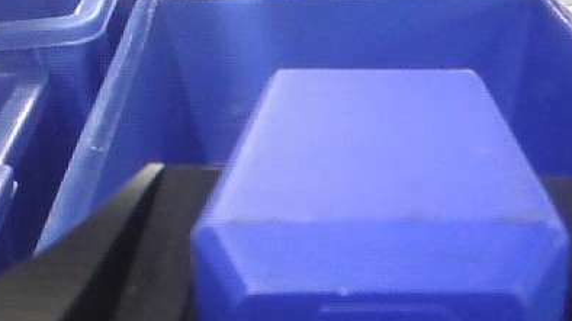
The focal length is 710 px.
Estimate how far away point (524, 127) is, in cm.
64.2
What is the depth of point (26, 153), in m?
0.443
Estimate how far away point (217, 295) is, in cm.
7.7
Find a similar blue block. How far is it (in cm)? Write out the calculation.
Location: (381, 241)
Edges: (195, 259), (566, 259)
Size in the image = 566 − 195 = 371 px
True size ≈ 4.1 cm
Distance = focal length × true size ÷ size in the image = 710 × 4.1 ÷ 371 = 7.8 cm
